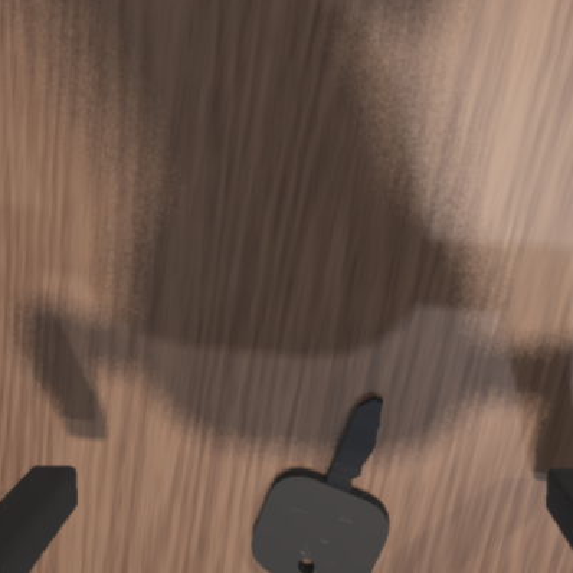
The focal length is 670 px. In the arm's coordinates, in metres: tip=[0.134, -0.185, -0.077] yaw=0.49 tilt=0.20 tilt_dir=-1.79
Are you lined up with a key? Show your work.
Key: at (326, 510)
Going straight down, the gripper lands at: (320, 447)
Gap right in the image ~ 0.001 m
Gap up in the image ~ -0.014 m
Image right, in the arm's axes = (cos(yaw), sin(yaw)) = (cos(0.49), sin(0.49)) = (0.882, 0.471)
Image up, in the arm's axes = (-sin(yaw), cos(yaw)) = (-0.471, 0.882)
Move = gap right * image right + gap up * image up = 0.001 * (0.882, 0.471) + (-0.014) * (-0.471, 0.882) = (0.007, -0.012) m
New position = tip + move = (0.134, -0.185) + (0.007, -0.012) = (0.141, -0.197) m
Length of the move = sqrt(0.007**2 + (-0.012)**2) = 0.014 m
Lined up (within 0.02 m)? 0.014 < 0.02, so yes
